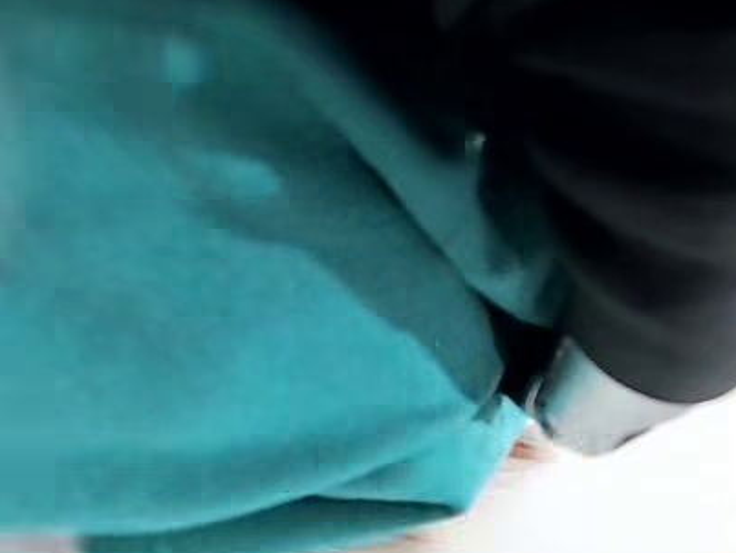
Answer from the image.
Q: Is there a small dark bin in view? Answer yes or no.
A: No
